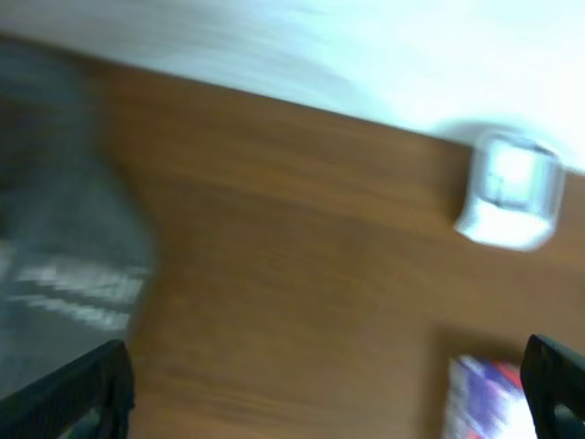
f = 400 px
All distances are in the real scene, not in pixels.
From point x=513, y=338 to point x=49, y=349 it is 0.542 meters.
The direct distance between point x=45, y=251 and point x=328, y=200 works out to 0.347 meters.
Along the camera's viewing axis, point x=562, y=309 is 0.480 meters out.
Seen from the camera, point x=328, y=200 lies at a depth of 0.537 meters.
